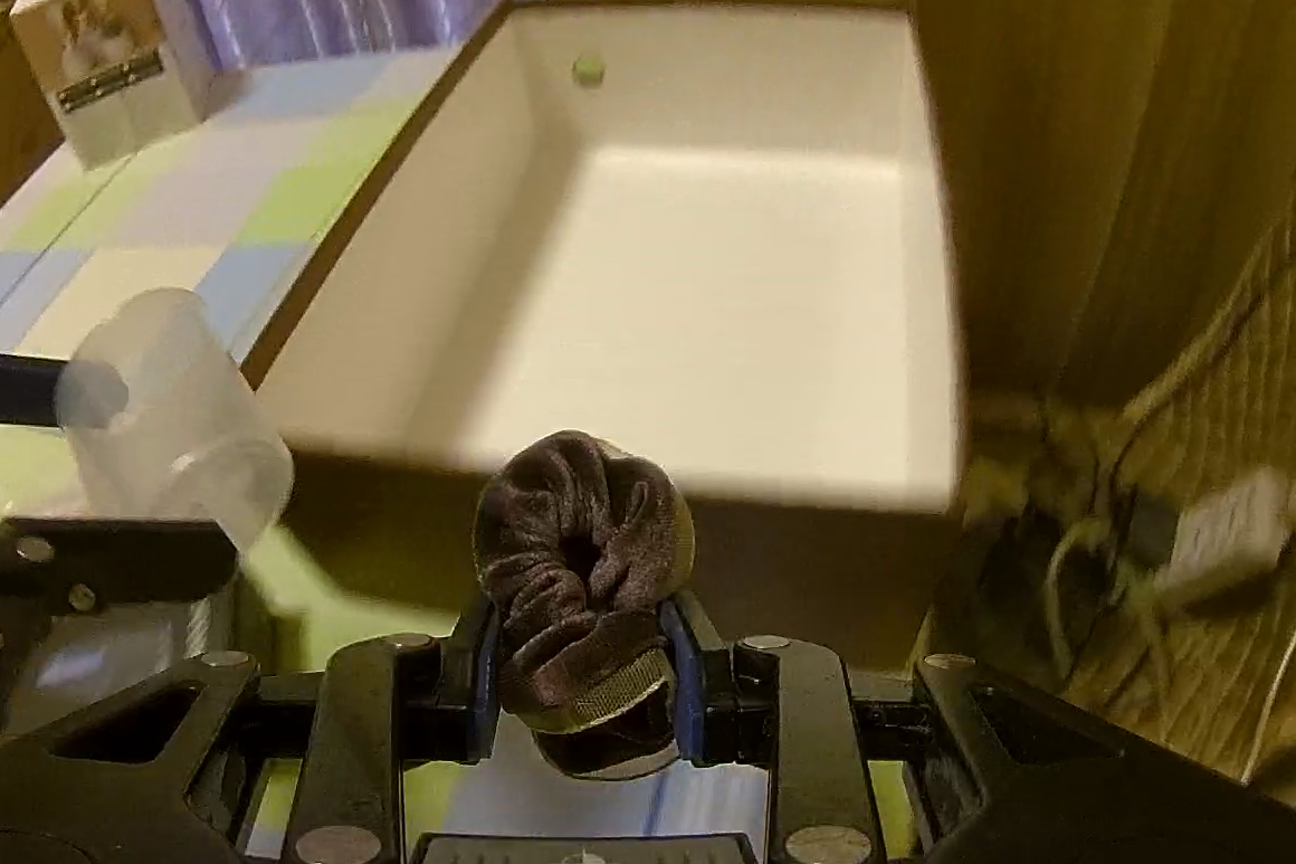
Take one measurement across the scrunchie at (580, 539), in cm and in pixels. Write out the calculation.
Actual span ≈ 2.8 cm
Opposite edges: (481, 592), (657, 613)
Apparent span = √((657 − 481)² + (613 − 592)²) = 177 px
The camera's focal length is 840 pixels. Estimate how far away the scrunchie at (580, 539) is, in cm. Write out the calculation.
Distance from the camera = focal length × actual span / apparent span = 840 × 2.8 / 177 = 13.3 cm
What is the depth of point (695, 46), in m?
0.469
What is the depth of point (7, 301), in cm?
57.3
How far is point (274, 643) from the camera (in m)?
0.345
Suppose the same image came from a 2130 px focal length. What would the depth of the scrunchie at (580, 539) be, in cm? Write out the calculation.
Distance from the camera = focal length × actual span / apparent span = 2130 × 2.8 / 177 = 33.7 cm
